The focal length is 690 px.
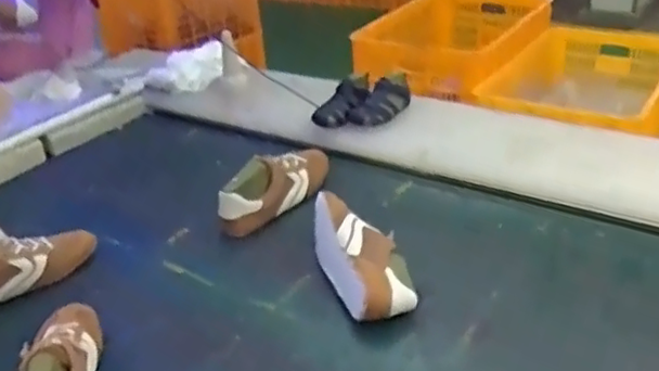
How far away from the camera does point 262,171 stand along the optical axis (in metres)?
1.157

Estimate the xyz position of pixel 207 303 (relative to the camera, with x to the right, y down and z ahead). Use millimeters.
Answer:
(-184, 178, 1047)

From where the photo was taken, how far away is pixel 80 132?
148.4cm

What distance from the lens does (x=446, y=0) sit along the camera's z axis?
236.9 centimetres

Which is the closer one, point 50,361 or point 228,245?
point 50,361

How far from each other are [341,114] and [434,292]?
508mm

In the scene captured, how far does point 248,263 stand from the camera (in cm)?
112.4

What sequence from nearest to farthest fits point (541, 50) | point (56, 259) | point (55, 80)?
point (56, 259) → point (55, 80) → point (541, 50)

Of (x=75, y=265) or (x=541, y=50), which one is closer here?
(x=75, y=265)

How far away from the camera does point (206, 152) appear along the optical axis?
1377 mm

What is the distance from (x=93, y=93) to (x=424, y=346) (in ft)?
3.633

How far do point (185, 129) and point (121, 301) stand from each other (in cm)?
54.4

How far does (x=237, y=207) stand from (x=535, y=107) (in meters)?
0.949

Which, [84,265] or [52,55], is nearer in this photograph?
[84,265]

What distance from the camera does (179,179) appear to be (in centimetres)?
127.3

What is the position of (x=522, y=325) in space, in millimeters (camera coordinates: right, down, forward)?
(247, 179, 884)

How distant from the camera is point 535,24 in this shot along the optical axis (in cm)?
206.8

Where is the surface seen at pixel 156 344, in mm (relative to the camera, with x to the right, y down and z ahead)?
(-244, 224, 979)

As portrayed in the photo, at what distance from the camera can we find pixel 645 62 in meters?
2.123

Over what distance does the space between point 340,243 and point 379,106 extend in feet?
1.527

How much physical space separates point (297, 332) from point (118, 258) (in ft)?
1.154

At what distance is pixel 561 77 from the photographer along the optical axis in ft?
7.407

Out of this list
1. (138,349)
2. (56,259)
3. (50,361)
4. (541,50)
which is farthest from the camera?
(541,50)
